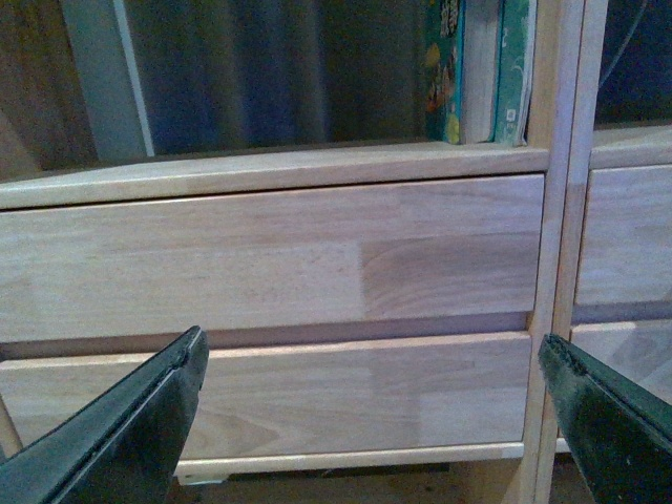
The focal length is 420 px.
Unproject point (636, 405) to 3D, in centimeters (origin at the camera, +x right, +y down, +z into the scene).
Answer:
(5.4, 2.6, 7.4)

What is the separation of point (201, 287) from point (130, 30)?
527 mm

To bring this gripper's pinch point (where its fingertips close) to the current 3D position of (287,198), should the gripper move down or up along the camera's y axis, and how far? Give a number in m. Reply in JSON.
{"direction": "up", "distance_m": 0.073}

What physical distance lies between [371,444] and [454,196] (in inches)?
11.26

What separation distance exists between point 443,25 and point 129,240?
40.7cm

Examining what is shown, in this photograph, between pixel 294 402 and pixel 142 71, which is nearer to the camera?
pixel 294 402

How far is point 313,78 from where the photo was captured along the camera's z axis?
2.274ft

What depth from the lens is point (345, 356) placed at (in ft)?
1.390

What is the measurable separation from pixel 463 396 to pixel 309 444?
177 mm

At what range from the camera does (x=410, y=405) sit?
0.446 meters

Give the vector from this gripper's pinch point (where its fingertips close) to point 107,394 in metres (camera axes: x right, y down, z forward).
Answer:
(-0.050, 0.003, -0.027)

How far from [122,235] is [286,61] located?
0.446 meters

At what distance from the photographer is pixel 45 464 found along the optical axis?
0.199 feet

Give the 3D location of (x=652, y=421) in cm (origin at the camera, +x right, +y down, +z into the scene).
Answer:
(5.4, 2.8, 7.0)

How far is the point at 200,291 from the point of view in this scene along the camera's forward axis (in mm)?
399

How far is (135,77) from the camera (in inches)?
27.54

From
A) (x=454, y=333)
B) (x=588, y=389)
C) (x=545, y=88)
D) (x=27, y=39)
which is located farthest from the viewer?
(x=27, y=39)

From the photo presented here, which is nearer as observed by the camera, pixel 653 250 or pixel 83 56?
pixel 653 250

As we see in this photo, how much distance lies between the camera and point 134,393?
0.246ft

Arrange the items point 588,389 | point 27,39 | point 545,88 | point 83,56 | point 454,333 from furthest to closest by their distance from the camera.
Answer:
1. point 83,56
2. point 27,39
3. point 454,333
4. point 545,88
5. point 588,389

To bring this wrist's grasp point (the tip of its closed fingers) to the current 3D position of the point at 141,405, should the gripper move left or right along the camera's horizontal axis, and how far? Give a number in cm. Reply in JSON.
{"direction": "left", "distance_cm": 4.3}

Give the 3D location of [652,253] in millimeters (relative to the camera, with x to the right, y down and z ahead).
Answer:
(299, -4, 391)

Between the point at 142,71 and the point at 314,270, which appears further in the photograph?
the point at 142,71

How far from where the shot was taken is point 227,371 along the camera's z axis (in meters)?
0.429

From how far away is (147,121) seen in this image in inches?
28.44

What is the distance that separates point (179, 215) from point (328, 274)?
145mm

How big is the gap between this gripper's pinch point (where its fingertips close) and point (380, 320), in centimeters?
32.4
